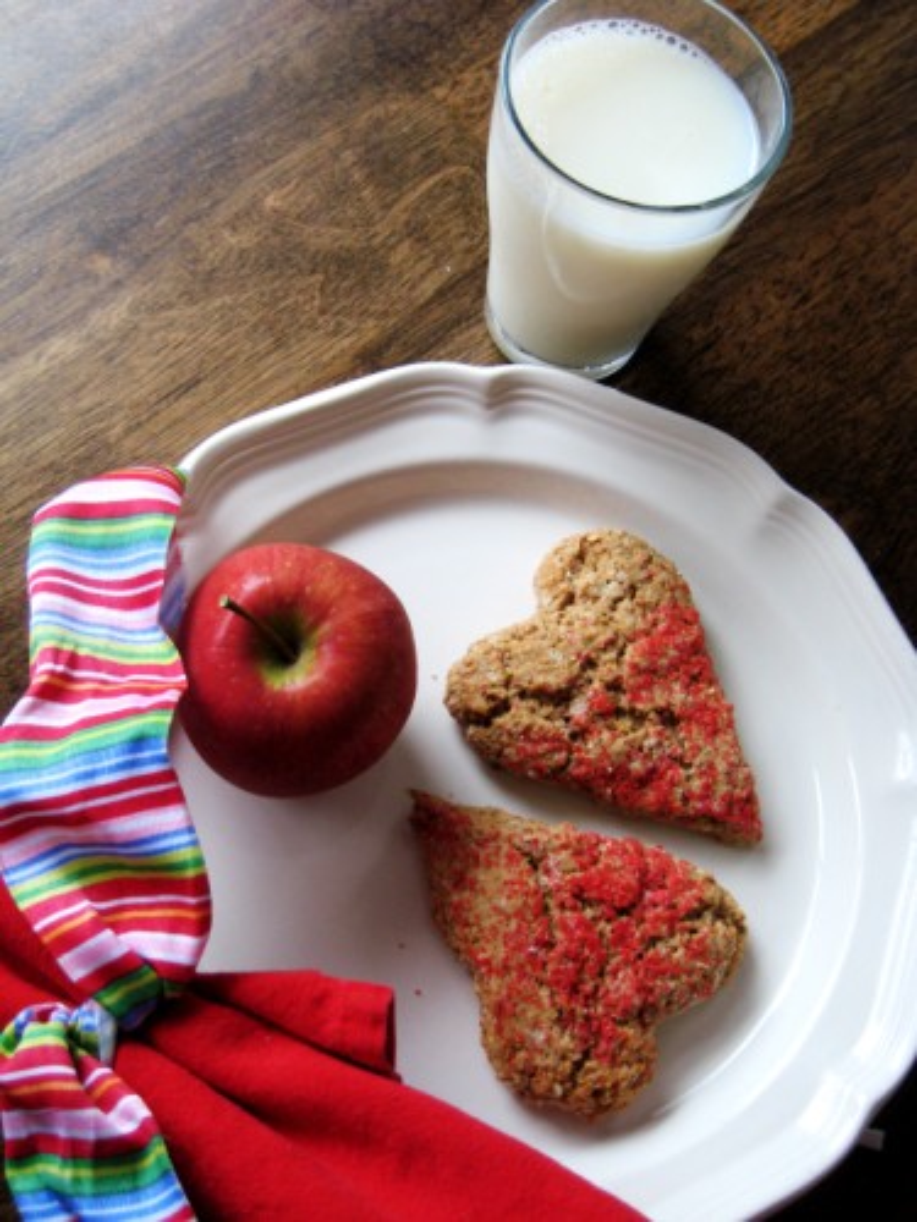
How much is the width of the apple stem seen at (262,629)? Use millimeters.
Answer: Maybe 4 millimetres.
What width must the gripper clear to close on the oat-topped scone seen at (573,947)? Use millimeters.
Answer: Best guess: 94 millimetres.
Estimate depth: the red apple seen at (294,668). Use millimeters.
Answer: I'd say 482 millimetres.
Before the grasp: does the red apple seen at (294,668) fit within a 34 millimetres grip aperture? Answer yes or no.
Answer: no
